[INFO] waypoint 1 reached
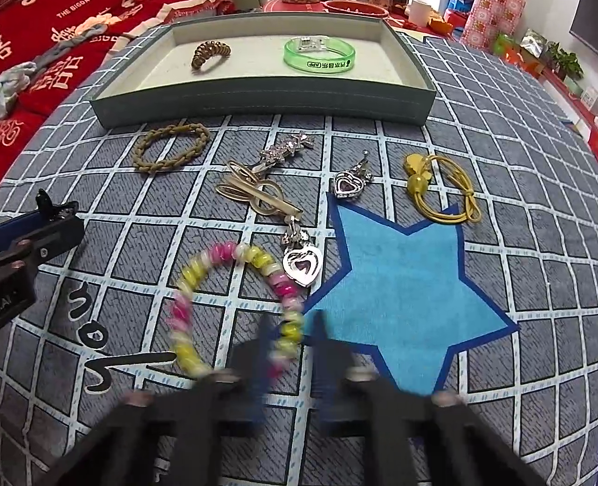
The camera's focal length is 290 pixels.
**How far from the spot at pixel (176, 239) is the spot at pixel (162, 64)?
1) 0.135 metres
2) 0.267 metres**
2

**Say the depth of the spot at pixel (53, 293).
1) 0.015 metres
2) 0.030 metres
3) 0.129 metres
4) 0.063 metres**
3

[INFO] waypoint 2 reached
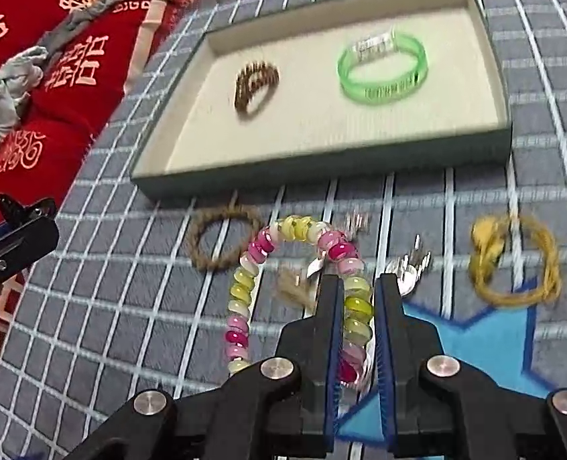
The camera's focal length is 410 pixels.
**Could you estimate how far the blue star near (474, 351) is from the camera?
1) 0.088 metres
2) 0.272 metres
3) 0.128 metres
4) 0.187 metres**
4

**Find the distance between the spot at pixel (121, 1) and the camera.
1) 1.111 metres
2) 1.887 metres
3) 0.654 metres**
1

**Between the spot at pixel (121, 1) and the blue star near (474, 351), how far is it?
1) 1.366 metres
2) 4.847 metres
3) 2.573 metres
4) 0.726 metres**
1

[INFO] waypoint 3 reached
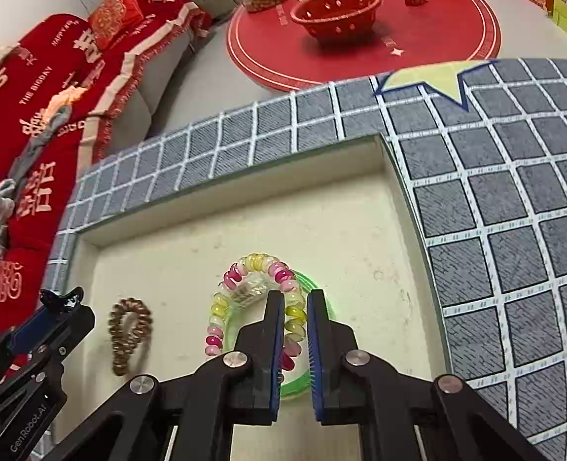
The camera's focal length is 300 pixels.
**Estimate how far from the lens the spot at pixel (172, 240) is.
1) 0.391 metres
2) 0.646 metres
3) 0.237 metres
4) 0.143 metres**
3

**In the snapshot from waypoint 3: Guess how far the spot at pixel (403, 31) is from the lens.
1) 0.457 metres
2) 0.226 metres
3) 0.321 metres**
1

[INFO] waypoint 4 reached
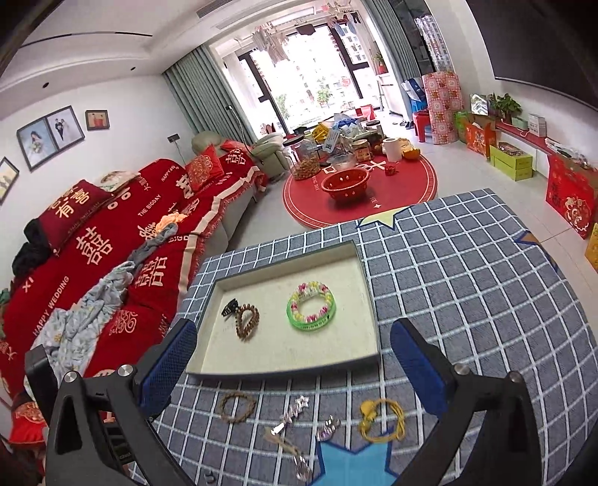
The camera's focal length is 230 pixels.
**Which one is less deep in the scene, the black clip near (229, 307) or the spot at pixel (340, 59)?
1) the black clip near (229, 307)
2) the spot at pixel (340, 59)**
1

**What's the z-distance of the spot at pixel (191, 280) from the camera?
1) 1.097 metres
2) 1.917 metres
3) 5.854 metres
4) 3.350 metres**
1

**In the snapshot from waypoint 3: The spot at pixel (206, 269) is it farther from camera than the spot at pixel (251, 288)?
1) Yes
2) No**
1

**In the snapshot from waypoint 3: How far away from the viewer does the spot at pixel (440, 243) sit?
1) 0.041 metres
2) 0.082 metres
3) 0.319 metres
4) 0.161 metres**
4

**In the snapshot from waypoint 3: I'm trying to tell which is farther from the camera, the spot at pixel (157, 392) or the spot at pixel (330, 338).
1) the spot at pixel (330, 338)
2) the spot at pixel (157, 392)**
1

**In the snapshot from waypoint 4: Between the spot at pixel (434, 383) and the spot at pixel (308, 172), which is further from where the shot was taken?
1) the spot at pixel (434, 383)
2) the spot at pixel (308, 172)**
2

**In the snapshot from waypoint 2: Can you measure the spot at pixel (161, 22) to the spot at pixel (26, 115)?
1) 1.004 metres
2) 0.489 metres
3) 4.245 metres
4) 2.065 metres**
2

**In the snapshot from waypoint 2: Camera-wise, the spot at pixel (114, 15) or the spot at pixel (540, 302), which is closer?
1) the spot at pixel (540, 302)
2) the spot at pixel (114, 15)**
1

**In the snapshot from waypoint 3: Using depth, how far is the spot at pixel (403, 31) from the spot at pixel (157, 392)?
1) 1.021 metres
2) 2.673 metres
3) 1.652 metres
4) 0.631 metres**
4

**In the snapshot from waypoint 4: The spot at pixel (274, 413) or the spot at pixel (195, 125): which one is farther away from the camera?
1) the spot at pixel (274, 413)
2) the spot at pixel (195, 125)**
2

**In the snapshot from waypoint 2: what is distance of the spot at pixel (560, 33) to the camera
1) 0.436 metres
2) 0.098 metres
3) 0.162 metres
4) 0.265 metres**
4

